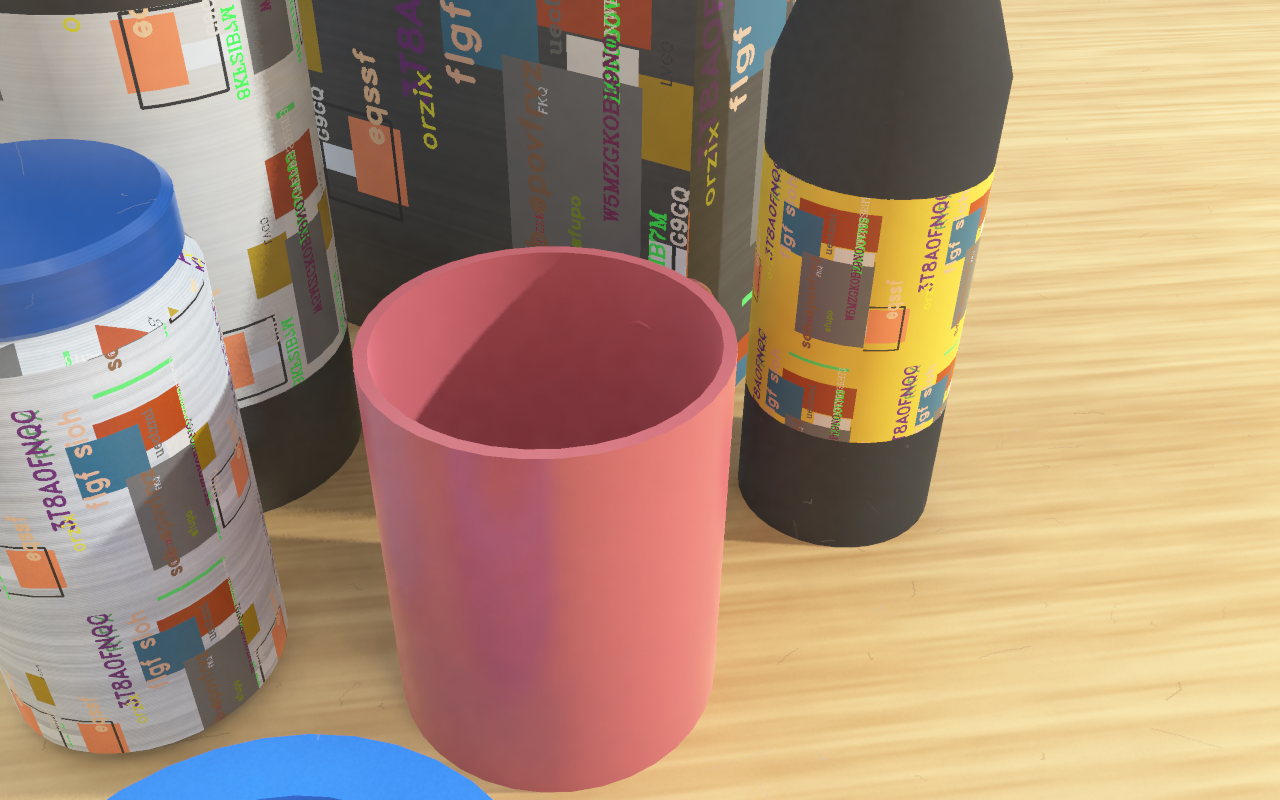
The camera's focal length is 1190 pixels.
Q1. What's your best estimate of how long the mug is? [centimetres] Round it. Use a full sentence.
A1. The longest visible dimension of the mug is 13 centimeters.

Q2. Can I get the width of the mug? [centimetres] Round it. Use a full sentence.
A2. The physical width of the mug comes out to 8 centimeters.

